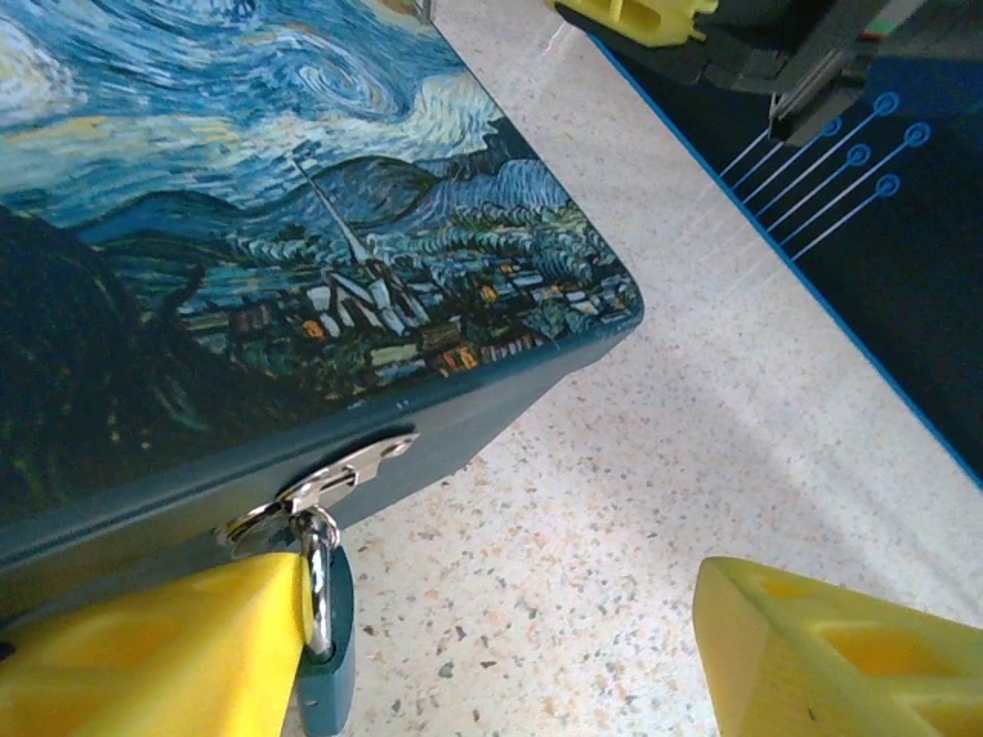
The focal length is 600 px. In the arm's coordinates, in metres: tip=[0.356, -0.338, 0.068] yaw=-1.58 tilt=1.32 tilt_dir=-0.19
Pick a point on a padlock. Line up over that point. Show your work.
Padlock: at (327, 651)
Going straight down, the gripper lands at: (352, 681)
Gap right in the image ≈ -0.019 m
Gap up in the image ≈ -0.009 m (as if seen from straight overhead; perspective puts the point's pixel above the landing spot)
Image right, in the arm's axes = (cos(yaw), sin(yaw)) = (cos(-1.58), sin(-1.58)) = (-0.009, -1.000)
Image up, in the arm's axes = (-sin(yaw), cos(yaw)) = (1.000, -0.009)
Move = gap right × image right + gap up × image up = -0.019 × (-0.009, -1.000) + (-0.009) × (1.000, -0.009) = (-0.009, 0.019) m
Target = tip + move = (0.356, -0.338) + (-0.009, 0.019) = (0.347, -0.319) m
Length of the move = √((-0.009)² + 0.019²) = 0.021 m
Lined up to begin with (within 0.02 m)? 0.021 ≥ 0.02, so no
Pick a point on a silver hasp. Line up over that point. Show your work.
Silver hasp: at (330, 476)
Going straight down, the gripper lands at: (352, 681)
Gap right in the image ≈ -0.031 m
Gap up in the image ≈ 0.006 m
Image right, in the arm's axes = (cos(yaw), sin(yaw)) = (cos(-1.58), sin(-1.58)) = (-0.009, -1.000)
Image up, in the arm's axes = (-sin(yaw), cos(yaw)) = (1.000, -0.009)
Move = gap right × image right + gap up × image up = -0.031 × (-0.009, -1.000) + 0.006 × (1.000, -0.009) = (0.006, 0.031) m
Target = tip + move = (0.356, -0.338) + (0.006, 0.031) = (0.362, -0.307) m
Length of the move = √(0.006² + 0.031²) = 0.032 m
Lined up to begin with (within 0.02 m)? 0.032 ≥ 0.02, so no
